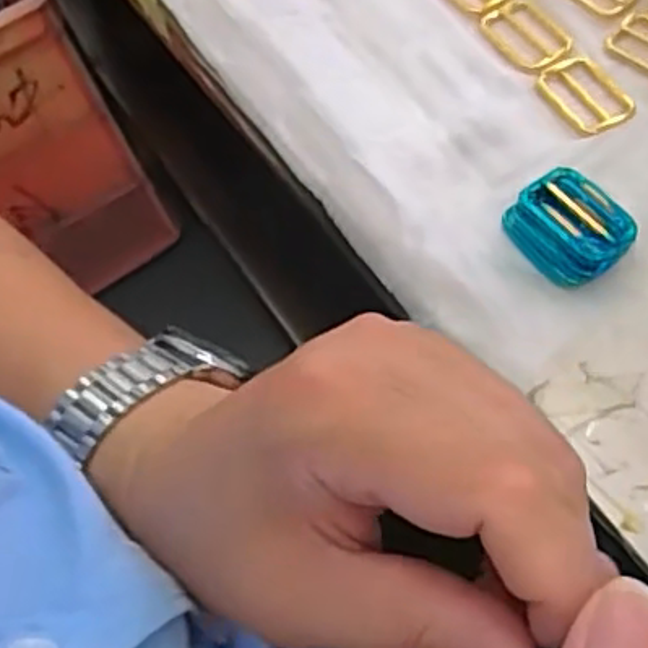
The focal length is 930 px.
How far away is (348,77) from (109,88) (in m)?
0.832

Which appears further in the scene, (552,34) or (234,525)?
(552,34)

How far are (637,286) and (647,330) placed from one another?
0.019m

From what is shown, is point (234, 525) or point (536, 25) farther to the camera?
point (536, 25)

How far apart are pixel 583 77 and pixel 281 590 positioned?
0.908 ft

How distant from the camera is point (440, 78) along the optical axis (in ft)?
1.385

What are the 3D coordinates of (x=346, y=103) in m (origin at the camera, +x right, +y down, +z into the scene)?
(0.011, -0.100, 0.413)

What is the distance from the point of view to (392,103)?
1.360 ft

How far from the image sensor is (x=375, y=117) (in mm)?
408

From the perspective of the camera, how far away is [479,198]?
0.380 meters

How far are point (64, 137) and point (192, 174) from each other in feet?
0.522

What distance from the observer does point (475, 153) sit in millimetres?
394

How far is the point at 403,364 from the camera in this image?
23.4 centimetres

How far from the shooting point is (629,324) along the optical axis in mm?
346

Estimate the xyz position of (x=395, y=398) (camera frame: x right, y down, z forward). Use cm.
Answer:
(1.8, 1.7, 22.4)

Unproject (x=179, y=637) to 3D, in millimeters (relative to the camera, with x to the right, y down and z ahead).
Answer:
(-35, 79, 255)

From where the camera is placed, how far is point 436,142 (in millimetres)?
399

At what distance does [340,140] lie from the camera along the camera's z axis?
39.5 centimetres

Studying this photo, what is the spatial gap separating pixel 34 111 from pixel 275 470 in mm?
1003

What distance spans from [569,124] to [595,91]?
0.024 meters
